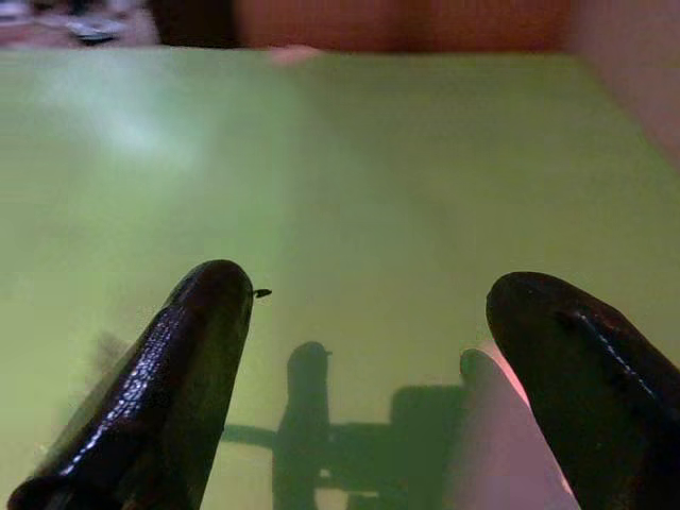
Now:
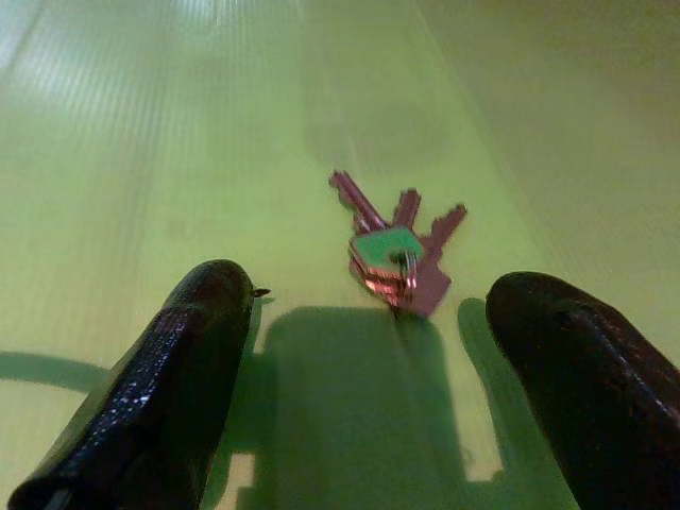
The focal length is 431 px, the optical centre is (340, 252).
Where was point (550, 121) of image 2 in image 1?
[338, 304]
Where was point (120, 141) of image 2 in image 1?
out of view
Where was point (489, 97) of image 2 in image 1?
[294, 278]
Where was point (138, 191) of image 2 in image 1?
out of view
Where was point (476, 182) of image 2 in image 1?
hidden
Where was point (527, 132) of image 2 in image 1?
[307, 317]
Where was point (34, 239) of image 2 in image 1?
out of view
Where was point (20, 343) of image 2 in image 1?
out of view
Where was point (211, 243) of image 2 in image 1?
out of view
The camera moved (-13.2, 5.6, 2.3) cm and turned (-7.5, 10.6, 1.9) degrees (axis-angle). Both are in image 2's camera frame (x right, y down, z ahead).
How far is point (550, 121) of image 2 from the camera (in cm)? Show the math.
Match in image 1: (338, 304)
Lens distortion: small
Without the rotation = (338, 304) rotated by (7.5, -10.6, -1.9) degrees = (258, 249)
Disparity in x = 258 - 550 = -292 px
Pixels from centre = 258 - 340 = -82 px
Depth = (focal length * move right - pixels from centre * move ahead) / disparity = (431 * (-13.2) - (-82) * 2.3) / (-292) = (-5689.2 - (-188.6)) / (-292) = -5500.6 / (-292) = 18.8 cm
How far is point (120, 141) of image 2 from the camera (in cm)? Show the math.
Match in image 1: out of view, so can't triangulate
Estimated depth ~ 14.9 cm
